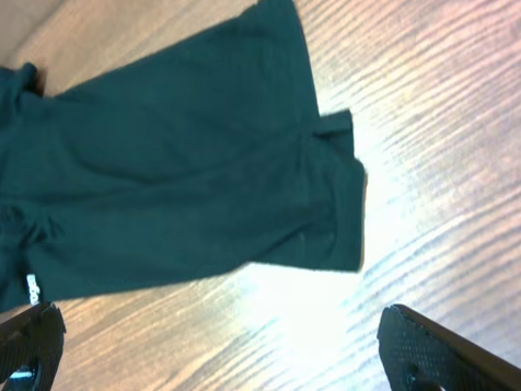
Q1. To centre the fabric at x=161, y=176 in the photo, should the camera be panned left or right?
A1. left

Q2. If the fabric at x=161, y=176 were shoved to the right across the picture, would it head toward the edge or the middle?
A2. the middle

